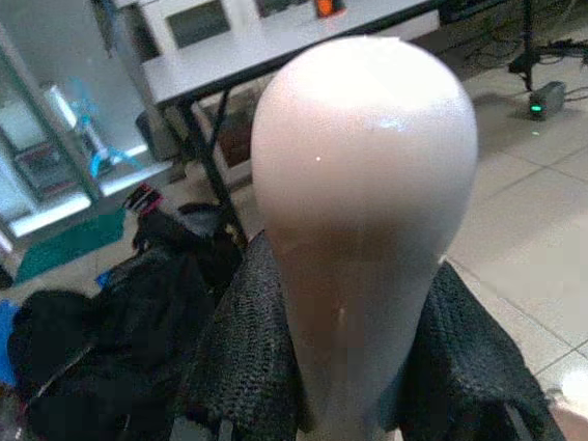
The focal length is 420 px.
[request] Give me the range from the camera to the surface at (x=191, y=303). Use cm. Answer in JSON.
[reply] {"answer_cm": 96.2}
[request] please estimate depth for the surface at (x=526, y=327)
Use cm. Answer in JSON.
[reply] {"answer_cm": 88.0}
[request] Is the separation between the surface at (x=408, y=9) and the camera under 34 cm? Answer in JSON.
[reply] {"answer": false}
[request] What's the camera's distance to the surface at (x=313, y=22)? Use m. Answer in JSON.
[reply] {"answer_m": 0.994}
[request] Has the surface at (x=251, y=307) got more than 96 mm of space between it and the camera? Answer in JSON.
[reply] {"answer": false}
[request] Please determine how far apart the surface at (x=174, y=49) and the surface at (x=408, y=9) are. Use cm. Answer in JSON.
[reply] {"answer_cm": 90.8}
